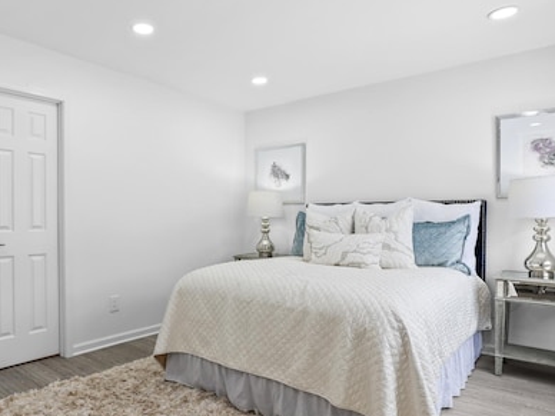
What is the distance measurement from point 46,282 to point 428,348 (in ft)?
8.79

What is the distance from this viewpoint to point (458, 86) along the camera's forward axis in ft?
12.2

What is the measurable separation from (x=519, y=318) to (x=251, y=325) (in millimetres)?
2293

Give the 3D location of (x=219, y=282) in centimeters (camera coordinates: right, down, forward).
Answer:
(-36, 45, 241)

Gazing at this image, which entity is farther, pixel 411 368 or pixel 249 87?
pixel 249 87

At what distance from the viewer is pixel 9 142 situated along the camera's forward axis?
8.94 ft

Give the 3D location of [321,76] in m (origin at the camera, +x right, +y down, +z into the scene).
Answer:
(0.36, -1.18, 3.84)

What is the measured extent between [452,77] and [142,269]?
124 inches

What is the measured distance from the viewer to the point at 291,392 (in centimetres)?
209

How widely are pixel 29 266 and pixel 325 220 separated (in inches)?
94.8

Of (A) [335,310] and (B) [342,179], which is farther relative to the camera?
(B) [342,179]

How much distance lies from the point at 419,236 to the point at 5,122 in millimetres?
3199

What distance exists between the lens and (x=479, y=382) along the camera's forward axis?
9.51 ft

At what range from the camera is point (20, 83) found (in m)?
2.75

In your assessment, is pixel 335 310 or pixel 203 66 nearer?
pixel 335 310

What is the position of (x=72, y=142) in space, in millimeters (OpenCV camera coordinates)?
(-1640, -526, 3067)

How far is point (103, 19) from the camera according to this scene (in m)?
2.57

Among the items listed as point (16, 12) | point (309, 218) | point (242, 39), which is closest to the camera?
point (16, 12)

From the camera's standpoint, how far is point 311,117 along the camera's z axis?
4465mm

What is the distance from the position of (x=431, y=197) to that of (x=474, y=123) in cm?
67

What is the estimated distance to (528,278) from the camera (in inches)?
120

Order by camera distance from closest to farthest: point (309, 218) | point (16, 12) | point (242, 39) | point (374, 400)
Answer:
point (374, 400) < point (16, 12) < point (242, 39) < point (309, 218)

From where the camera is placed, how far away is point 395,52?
336 centimetres
